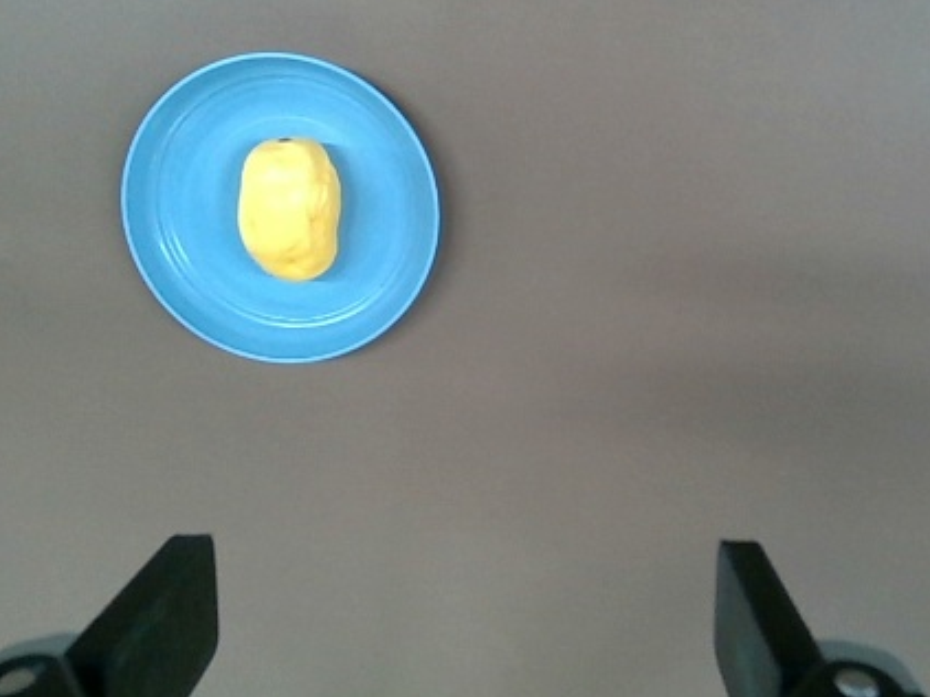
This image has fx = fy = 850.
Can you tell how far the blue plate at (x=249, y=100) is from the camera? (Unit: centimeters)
~53.3 centimetres

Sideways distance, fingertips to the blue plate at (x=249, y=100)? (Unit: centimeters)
Left: 16.2 centimetres

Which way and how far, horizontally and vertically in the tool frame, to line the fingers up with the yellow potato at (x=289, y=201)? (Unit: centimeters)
Left: 12.9 centimetres, then up: 4.7 centimetres

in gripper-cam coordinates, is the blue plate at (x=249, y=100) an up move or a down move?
Up

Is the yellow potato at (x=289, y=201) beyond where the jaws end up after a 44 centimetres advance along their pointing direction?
No

